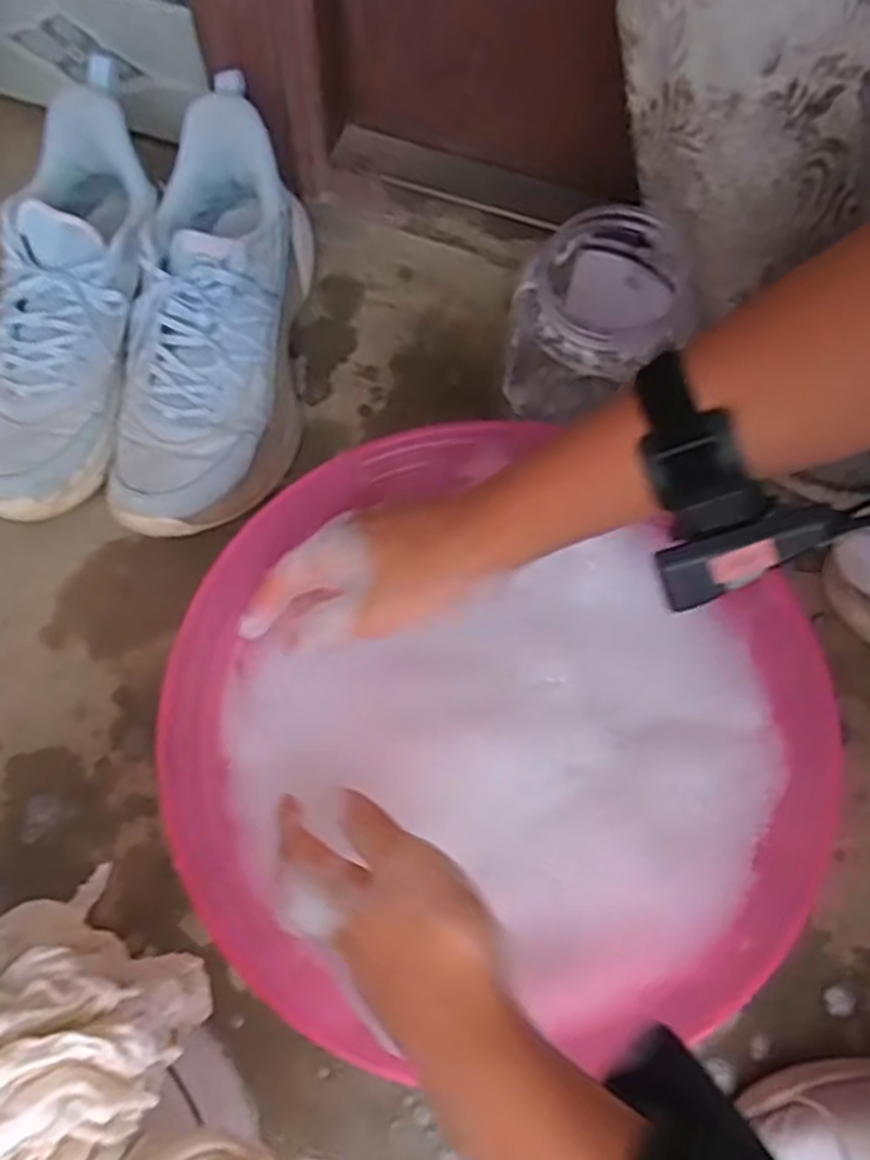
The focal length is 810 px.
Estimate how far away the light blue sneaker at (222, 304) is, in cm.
54.7
